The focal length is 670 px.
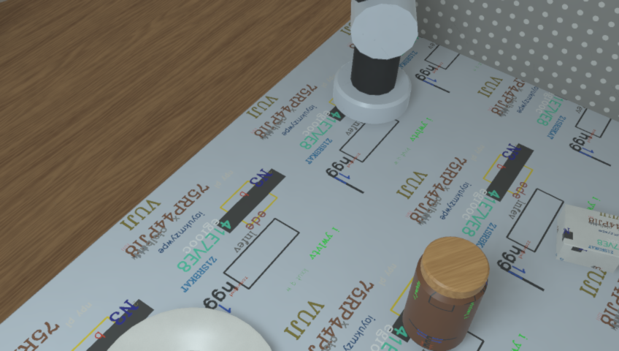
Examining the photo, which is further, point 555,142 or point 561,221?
point 555,142

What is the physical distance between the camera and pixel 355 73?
891 millimetres

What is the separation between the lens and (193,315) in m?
0.684

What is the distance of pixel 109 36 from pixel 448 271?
2.194m

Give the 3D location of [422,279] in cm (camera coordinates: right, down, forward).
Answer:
(10.6, 9.7, 63.2)

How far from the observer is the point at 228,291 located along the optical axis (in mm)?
726

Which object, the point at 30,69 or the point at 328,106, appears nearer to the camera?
the point at 328,106

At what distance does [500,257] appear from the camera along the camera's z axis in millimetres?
773

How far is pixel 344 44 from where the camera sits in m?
1.025

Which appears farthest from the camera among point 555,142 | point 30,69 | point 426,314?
point 30,69

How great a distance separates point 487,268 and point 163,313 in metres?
0.323

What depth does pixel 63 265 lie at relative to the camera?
6.063 feet

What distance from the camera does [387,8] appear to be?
0.782 meters

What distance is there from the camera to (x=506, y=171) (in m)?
0.864

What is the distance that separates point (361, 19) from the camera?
0.795 m

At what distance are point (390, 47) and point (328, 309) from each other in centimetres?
32.6

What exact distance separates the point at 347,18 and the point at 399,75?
1.818 metres

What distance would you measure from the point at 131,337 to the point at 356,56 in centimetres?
44.4

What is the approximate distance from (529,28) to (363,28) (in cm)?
27.1

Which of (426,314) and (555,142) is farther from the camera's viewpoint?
(555,142)

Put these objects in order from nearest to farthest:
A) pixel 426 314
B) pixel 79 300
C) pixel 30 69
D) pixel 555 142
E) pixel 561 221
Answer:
pixel 426 314, pixel 79 300, pixel 561 221, pixel 555 142, pixel 30 69

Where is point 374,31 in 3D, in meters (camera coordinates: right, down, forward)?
(0.078, -0.172, 0.807)

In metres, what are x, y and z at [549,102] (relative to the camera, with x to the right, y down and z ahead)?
(0.341, -0.104, 0.959)
